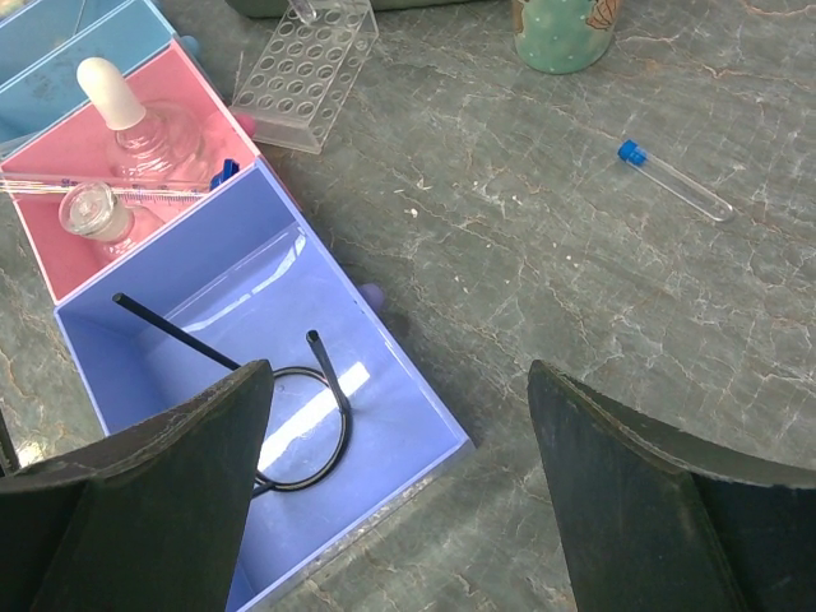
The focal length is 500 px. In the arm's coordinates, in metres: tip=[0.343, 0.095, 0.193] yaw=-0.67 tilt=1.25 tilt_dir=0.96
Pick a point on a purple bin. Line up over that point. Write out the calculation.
Purple bin: pixel (242, 274)
Where the gripper would land: (450, 443)
Offset right in the image ~ -0.154 m
Offset up in the image ~ 0.130 m
Image right, in the arm's axes = (cos(yaw), sin(yaw)) = (cos(-0.67), sin(-0.67)) = (0.784, -0.621)
Image up, in the arm's axes = (-sin(yaw), cos(yaw)) = (0.621, 0.784)
Move = offset right * image right + offset up * image up = -0.154 * (0.784, -0.621) + 0.130 * (0.621, 0.784) = (-0.040, 0.198) m
New position = tip + move = (0.343, 0.095) + (-0.040, 0.198) = (0.303, 0.293) m
Length of the move = sqrt((-0.040)**2 + 0.198**2) = 0.202 m
Lined up to begin with (within 0.02 m)? 0.202 >= 0.02, so no
